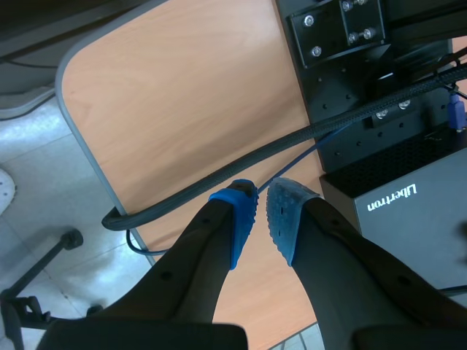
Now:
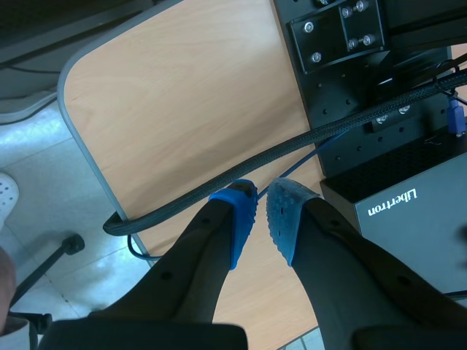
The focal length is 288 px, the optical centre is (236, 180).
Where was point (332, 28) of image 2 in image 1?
[332, 22]
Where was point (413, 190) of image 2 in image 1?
[413, 186]
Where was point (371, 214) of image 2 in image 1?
[370, 209]
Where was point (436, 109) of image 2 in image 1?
[436, 105]
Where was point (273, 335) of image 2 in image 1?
[272, 330]
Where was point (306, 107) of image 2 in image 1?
[305, 102]
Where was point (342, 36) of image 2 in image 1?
[342, 30]
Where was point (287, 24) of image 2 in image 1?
[287, 18]
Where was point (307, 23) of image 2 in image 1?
[307, 17]
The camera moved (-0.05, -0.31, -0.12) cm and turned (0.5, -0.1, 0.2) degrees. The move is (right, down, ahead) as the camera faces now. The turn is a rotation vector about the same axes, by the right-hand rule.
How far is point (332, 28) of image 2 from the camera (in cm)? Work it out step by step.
Same point in image 1: (332, 22)
Lens distortion: small
Without the rotation = (332, 22) rotated by (-0.5, 0.1, -0.2) degrees = (332, 25)
Disparity in y = 25 - 28 = -3 px, too small to triangulate
Estimated depth: about 29.9 cm
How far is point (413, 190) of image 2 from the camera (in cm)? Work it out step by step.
Same point in image 1: (413, 186)
Lens distortion: small
Without the rotation = (413, 186) rotated by (-0.5, 0.1, -0.2) degrees = (414, 188)
Disparity in y = 188 - 190 = -2 px, too small to triangulate
Estimated depth: about 31.4 cm
